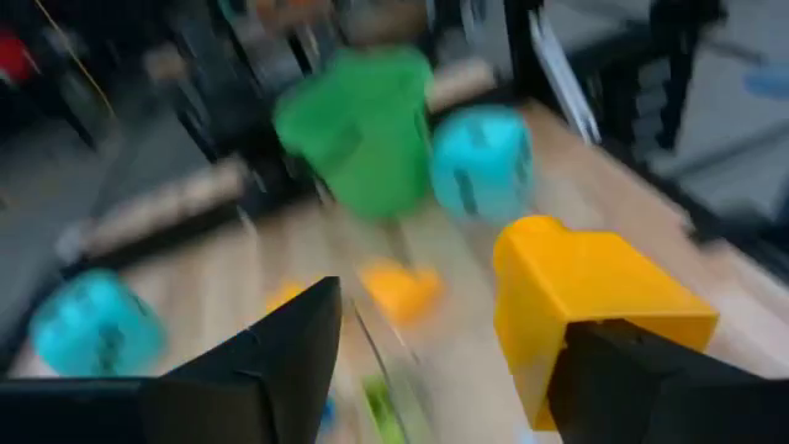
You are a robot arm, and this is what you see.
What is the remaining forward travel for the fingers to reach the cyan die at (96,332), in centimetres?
21.5 centimetres along the approach axis.

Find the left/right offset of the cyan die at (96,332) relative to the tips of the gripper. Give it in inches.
11.5 inches left, more or less.

